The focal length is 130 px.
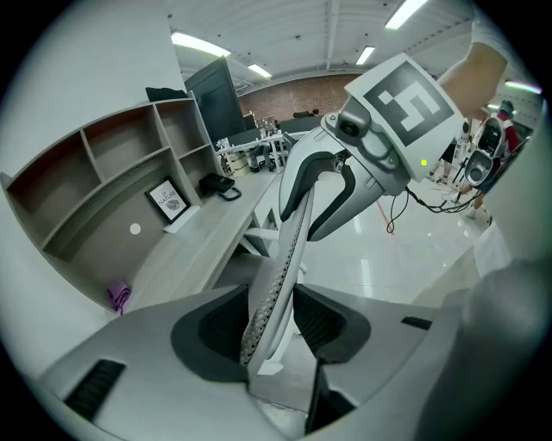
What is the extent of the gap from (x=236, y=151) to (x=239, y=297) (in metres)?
3.229

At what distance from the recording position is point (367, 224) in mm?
1168

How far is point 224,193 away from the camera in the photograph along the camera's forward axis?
0.679 metres

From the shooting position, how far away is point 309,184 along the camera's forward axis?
156 mm

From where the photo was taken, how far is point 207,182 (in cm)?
70.8

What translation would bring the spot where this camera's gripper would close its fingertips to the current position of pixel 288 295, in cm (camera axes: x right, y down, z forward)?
(0.3, 0.5, -1.8)

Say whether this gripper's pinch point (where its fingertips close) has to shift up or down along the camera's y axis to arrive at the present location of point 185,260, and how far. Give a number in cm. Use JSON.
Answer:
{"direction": "down", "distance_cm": 7.9}

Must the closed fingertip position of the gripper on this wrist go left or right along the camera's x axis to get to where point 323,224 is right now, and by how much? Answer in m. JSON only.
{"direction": "right", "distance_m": 0.042}

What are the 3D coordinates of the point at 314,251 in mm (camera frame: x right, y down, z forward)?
(359, 274, 1108)

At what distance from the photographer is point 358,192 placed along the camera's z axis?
0.359 feet

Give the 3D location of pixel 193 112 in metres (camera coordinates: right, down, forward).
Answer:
(-0.445, -0.601, 0.529)

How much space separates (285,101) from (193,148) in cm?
509.0

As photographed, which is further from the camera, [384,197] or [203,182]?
[384,197]

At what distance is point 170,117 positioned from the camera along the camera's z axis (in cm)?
47.3

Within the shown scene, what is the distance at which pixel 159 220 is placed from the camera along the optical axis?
51.8cm

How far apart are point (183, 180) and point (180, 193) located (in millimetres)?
96

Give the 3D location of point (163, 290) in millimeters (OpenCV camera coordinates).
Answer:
(-330, 211, 291)

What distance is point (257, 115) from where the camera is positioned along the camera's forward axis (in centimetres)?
428.9

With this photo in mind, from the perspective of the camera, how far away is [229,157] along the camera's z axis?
9.427 ft

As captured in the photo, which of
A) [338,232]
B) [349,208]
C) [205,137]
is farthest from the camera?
[338,232]

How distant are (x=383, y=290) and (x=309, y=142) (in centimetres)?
111.2

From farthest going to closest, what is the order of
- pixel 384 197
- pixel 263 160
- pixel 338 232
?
pixel 263 160 > pixel 384 197 > pixel 338 232

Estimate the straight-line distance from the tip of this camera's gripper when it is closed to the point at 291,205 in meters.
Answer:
0.078

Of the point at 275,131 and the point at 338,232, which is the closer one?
the point at 338,232

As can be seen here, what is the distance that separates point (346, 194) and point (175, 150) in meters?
0.824

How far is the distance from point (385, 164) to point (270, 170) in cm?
306.0

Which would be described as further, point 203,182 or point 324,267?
point 324,267
